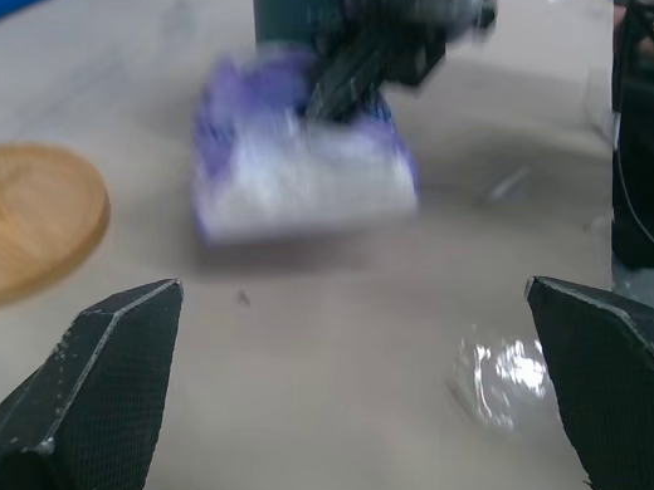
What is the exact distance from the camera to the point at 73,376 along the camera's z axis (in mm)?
61

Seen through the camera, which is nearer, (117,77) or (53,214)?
(53,214)

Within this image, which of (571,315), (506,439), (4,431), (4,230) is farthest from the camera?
(4,230)

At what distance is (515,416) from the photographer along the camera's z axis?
200 millimetres

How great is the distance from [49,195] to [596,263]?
29.7cm

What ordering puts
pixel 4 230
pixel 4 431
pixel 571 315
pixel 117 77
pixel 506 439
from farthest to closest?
pixel 117 77 → pixel 4 230 → pixel 506 439 → pixel 571 315 → pixel 4 431

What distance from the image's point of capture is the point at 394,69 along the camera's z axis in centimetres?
24.4

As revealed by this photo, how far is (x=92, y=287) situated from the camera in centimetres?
23.6

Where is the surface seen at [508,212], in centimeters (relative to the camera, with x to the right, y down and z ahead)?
(10.4, -1.8, 29.0)

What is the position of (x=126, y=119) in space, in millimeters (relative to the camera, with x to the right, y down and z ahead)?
(-135, -84, 333)

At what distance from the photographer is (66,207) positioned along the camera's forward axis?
262 millimetres

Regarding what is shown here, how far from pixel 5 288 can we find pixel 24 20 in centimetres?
32.0

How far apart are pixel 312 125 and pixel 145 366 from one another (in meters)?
0.172

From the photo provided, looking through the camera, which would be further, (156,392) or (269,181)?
(269,181)

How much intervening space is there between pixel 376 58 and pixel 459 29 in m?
0.043

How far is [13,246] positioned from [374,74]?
0.635 ft

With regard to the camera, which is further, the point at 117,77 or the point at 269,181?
the point at 117,77

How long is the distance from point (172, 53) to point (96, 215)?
0.642 ft

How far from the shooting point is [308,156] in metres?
0.223

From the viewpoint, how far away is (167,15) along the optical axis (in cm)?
45.1

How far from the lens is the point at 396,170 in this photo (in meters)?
0.223

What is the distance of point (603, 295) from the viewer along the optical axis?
0.268 ft

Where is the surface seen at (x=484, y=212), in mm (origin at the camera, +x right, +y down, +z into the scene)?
(90, -18, 287)
